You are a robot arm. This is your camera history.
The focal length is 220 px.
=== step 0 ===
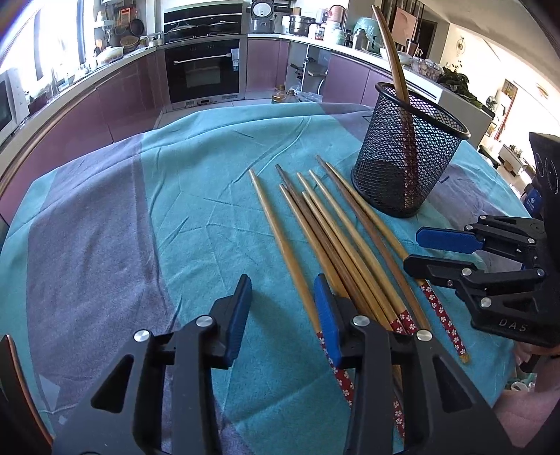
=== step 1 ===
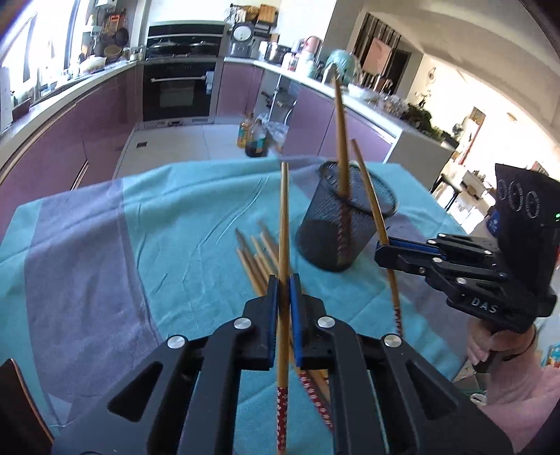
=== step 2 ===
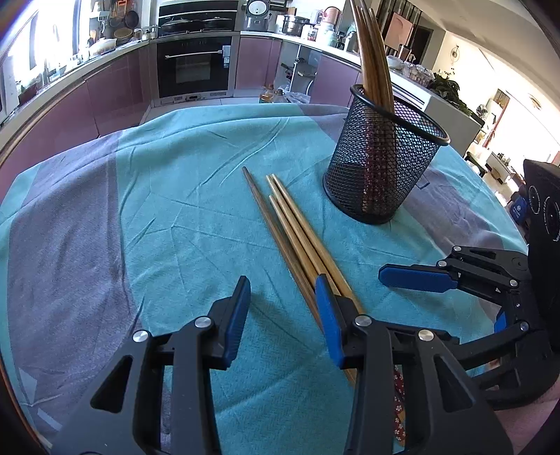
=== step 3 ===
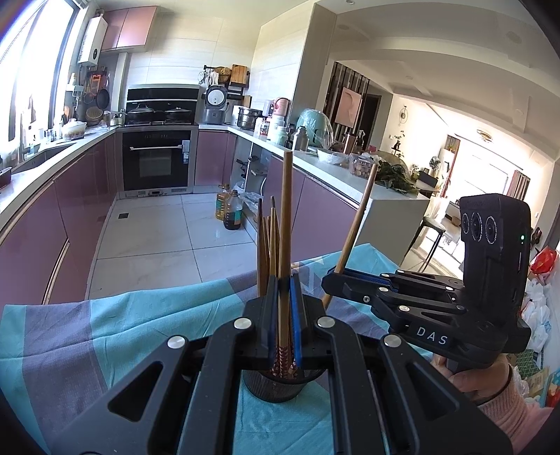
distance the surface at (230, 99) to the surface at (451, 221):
455.7 cm
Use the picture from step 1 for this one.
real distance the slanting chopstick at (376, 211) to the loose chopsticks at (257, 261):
11.6 cm
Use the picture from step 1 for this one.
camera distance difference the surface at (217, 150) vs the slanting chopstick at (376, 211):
154.5 cm
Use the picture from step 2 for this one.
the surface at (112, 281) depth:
10.1 cm
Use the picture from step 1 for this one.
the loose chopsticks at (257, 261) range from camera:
20.3 cm
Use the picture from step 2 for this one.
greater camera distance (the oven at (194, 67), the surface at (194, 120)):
the oven at (194, 67)
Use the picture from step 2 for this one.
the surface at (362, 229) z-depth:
16.4 cm
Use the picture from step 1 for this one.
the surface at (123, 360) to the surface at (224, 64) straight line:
226.7 cm
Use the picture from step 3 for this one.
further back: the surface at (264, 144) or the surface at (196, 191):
the surface at (196, 191)
